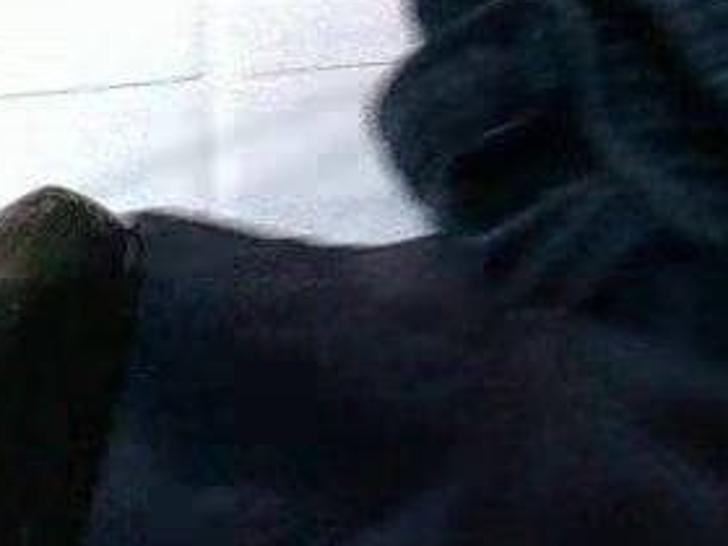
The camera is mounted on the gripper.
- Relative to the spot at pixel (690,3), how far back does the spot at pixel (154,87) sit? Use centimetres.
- That's about 12.4 cm.
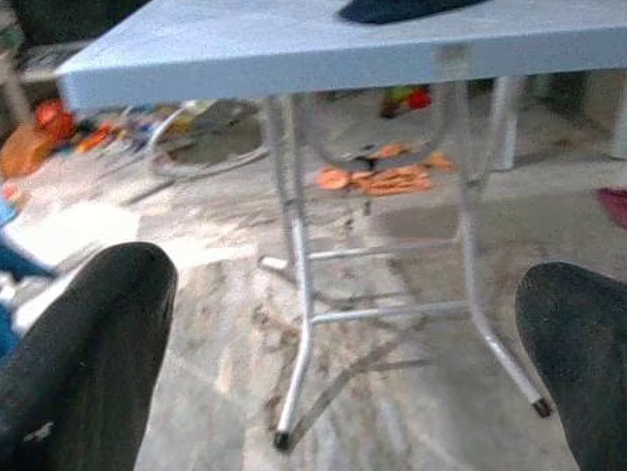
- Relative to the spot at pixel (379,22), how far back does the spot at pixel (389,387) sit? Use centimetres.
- That's about 46.9 cm.
